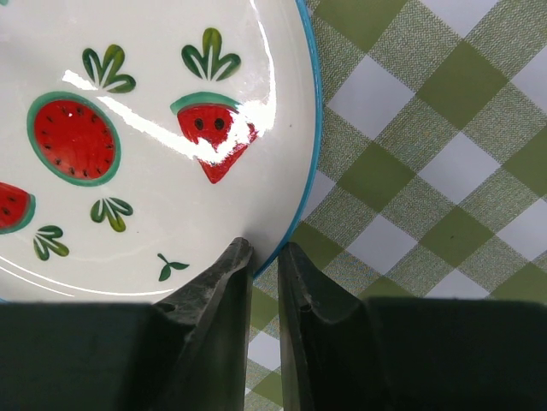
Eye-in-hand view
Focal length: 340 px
For this image, determine the depth of the spot at x=138, y=251. Measure in metres. Just the number.
Answer:
0.161
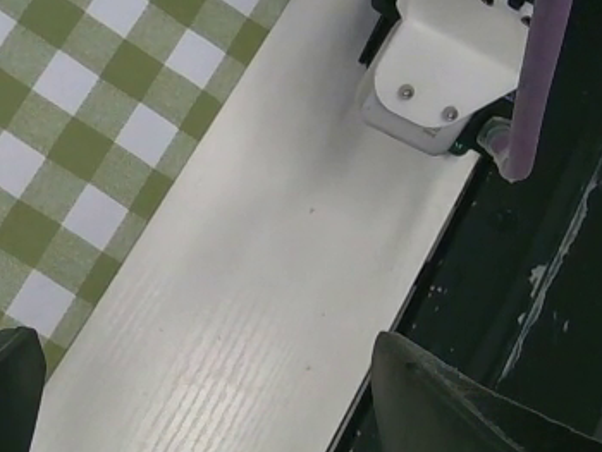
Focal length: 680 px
For this image, determine the depth of the spot at x=516, y=337. Measure in metres. Just the number.
Answer:
0.397
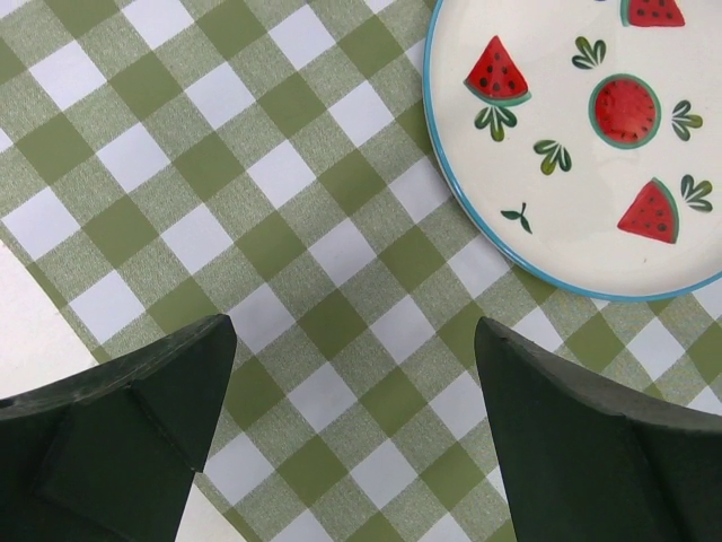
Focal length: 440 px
For this image, determine the depth of the spot at x=191, y=157. Measure in metres. Just the number.
Answer:
0.207
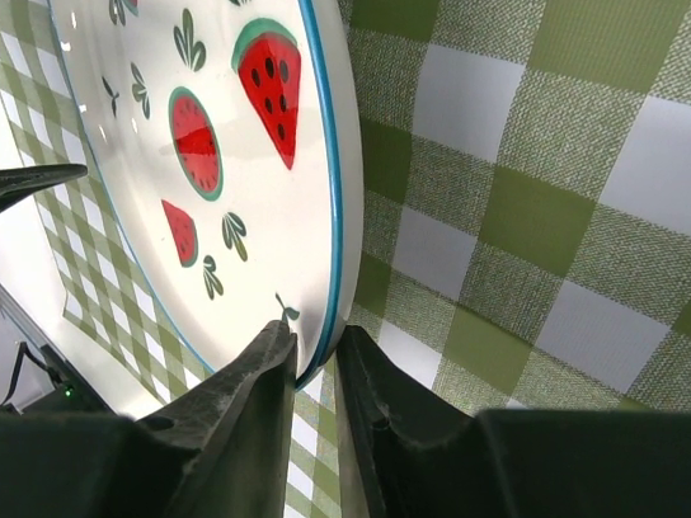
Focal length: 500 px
For this image, determine the depth of the spot at x=332, y=170. Measure in metres. Just the number.
Answer:
0.102
